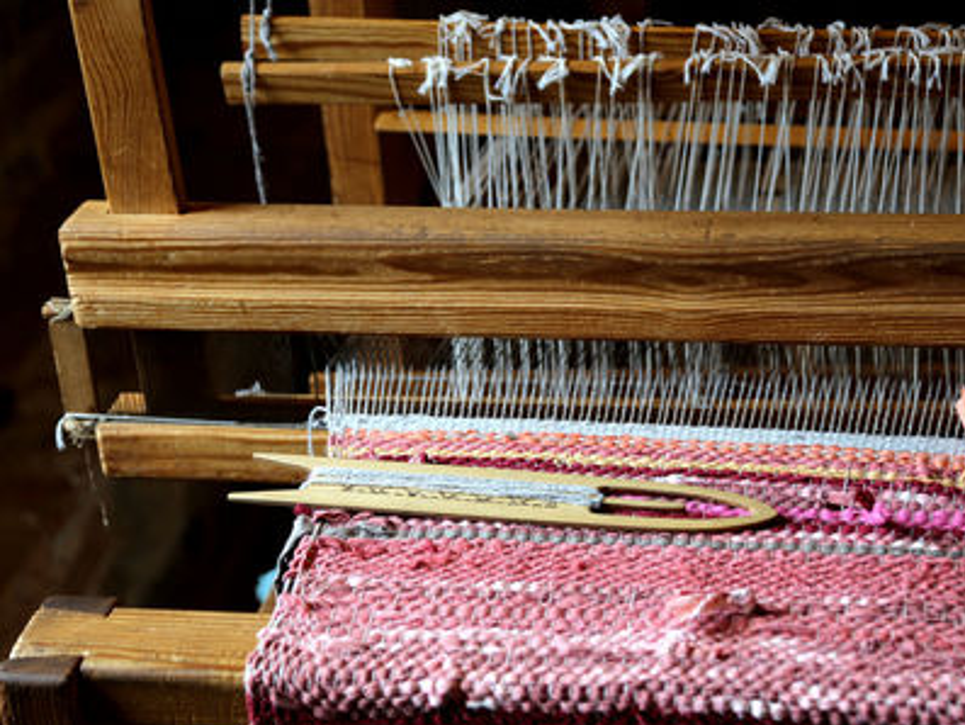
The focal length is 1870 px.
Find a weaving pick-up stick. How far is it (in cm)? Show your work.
Position in the image: (501, 495)
Edges: (229, 495), (774, 514)
Span in the image = sqrt((774 - 229)^2 + (514 - 495)^2) = 545 px
Real span ≈ 37.0 cm
Distance = focal length * real span / span in the image = 1870 * 37.0 / 545 = 127.0 cm
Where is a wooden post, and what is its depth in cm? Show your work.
Position in the image: (69, 358)
Edges: (54, 298), (83, 412)
Span in the image = sqrt((83 - 54)^2 + (412 - 298)^2) = 118 px
Real span ≈ 8.5 cm
Distance = focal length * real span / span in the image = 1870 * 8.5 / 118 = 134.7 cm
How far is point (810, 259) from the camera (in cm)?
124.4
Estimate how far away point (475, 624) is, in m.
1.192
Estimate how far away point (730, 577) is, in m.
1.225
